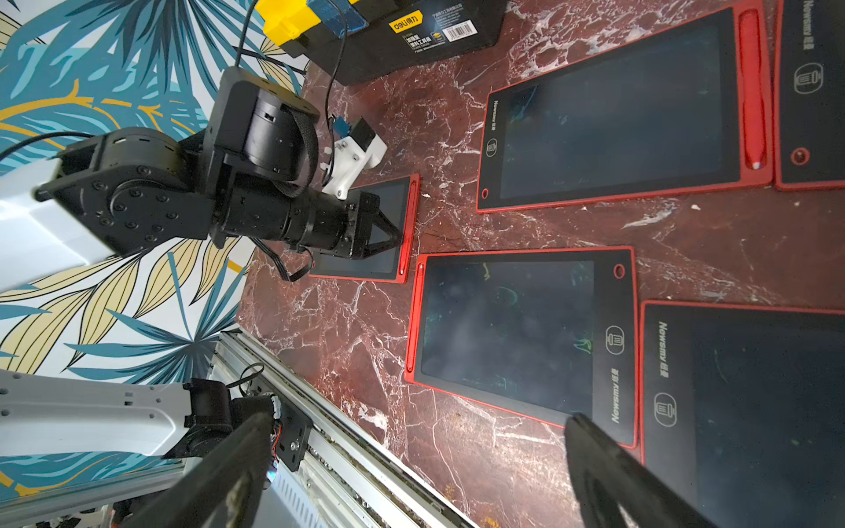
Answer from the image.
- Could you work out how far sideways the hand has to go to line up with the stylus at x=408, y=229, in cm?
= 1.2 left
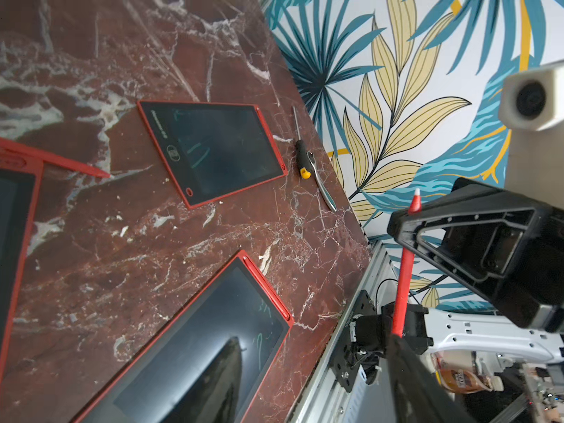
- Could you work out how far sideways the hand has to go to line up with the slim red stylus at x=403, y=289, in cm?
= 6.5 right
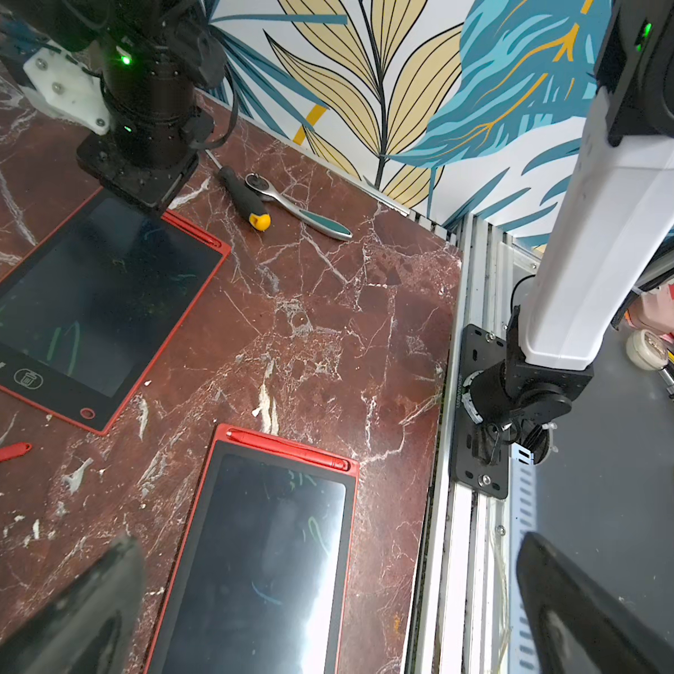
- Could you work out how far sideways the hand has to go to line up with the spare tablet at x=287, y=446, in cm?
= 4.0 left
